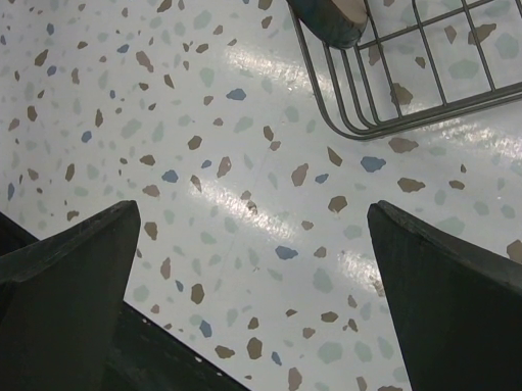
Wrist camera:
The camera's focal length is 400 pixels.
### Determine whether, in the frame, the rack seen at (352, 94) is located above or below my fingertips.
In the frame, the rack seen at (352, 94) is above the fingertips.

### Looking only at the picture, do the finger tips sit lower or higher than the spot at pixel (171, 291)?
The finger tips are higher in the picture.

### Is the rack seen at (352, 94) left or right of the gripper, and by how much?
7.9cm right, approximately.

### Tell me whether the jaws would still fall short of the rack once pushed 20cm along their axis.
No.

